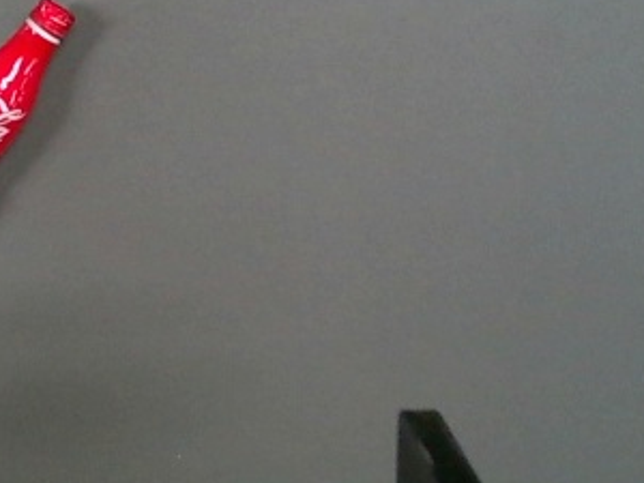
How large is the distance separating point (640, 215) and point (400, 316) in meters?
0.192

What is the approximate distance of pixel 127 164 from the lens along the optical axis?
0.591m

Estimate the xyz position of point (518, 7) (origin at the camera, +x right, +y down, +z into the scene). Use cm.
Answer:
(14.0, -16.9, 60.5)

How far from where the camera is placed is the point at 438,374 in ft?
2.160

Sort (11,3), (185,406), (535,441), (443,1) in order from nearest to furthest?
(11,3), (443,1), (185,406), (535,441)

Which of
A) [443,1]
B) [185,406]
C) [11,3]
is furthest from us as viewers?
[185,406]

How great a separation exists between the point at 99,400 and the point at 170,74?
0.829ft

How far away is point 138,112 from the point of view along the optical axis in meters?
0.584

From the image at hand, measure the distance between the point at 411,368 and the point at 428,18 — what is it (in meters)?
0.261

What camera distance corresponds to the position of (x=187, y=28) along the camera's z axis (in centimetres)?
57.5

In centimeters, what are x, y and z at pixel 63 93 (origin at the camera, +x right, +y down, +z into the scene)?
(-18.7, -10.7, 57.4)

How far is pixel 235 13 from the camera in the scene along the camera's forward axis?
577 mm

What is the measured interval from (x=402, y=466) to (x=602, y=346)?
0.564 m

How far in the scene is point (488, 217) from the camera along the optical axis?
63.6 centimetres

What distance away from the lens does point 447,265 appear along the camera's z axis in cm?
64.0

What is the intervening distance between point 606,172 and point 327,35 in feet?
0.753

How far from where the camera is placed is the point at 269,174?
607 mm

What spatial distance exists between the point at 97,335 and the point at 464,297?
0.904 feet

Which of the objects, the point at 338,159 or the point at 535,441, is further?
the point at 535,441

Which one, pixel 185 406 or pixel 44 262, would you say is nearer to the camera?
pixel 44 262

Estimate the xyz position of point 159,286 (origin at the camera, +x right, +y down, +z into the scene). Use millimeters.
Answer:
(-121, 33, 614)

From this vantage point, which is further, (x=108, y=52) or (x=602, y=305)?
(x=602, y=305)

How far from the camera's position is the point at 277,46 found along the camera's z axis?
58.7 cm
